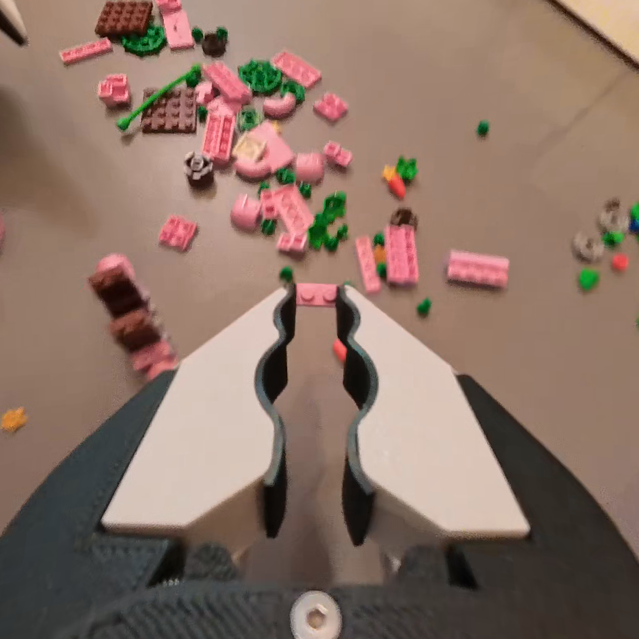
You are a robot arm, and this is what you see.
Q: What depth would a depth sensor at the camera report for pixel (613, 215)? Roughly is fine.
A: ~25 centimeters.
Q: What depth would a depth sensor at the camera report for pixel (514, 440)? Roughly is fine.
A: ~8 centimeters.
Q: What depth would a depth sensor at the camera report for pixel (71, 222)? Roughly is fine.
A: ~23 centimeters.
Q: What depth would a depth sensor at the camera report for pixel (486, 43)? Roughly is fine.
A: ~31 centimeters.
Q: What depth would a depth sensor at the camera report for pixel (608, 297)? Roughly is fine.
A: ~24 centimeters.
